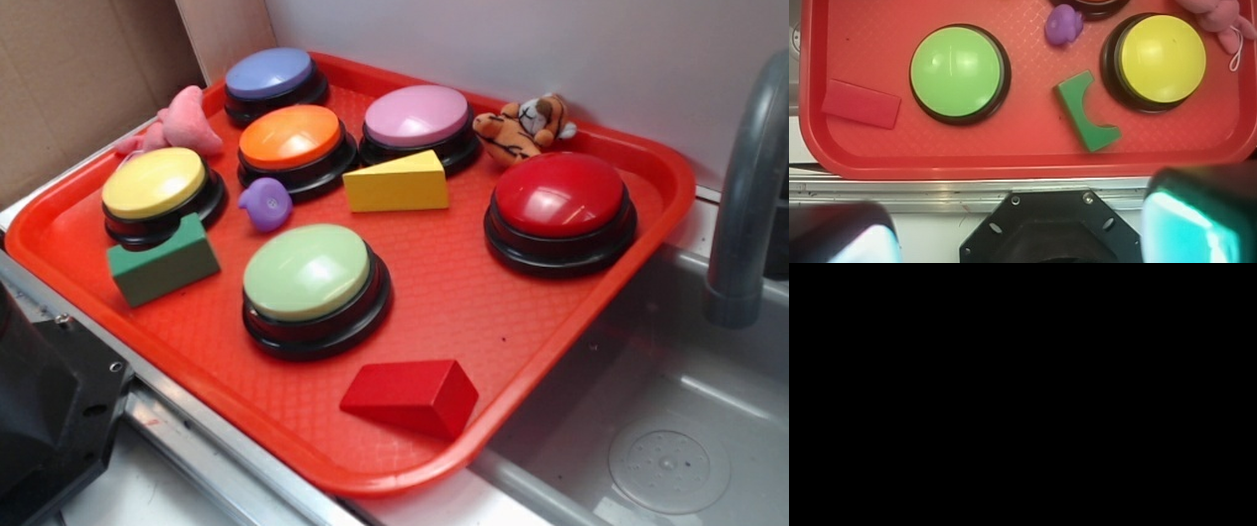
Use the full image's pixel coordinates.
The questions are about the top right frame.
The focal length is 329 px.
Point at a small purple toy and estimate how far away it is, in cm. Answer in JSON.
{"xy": [1063, 23], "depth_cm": 26.1}
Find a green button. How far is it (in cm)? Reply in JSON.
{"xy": [957, 71], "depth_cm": 25.1}
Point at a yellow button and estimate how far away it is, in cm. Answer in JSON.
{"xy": [1161, 59], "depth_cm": 25.1}
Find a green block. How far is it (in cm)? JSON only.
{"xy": [1076, 111], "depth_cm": 25.9}
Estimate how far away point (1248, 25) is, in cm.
26.7
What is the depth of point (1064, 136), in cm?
28.8
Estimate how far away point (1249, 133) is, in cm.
27.8
